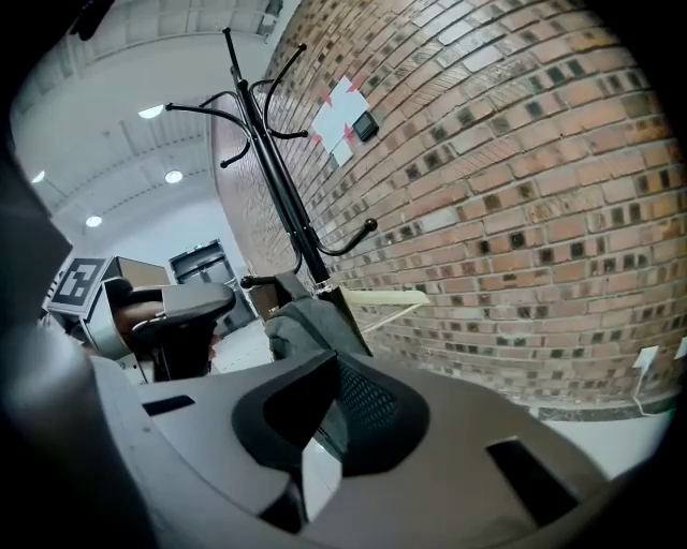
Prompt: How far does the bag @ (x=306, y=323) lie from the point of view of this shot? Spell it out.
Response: Nineteen centimetres

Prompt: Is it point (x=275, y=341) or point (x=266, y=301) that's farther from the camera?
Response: Point (x=266, y=301)

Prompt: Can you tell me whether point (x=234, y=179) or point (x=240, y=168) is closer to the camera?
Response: Point (x=240, y=168)

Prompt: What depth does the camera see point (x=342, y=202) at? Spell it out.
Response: Seventy-one centimetres

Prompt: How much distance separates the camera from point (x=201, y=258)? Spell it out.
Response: Four hundred six centimetres

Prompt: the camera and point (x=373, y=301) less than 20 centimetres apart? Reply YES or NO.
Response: NO

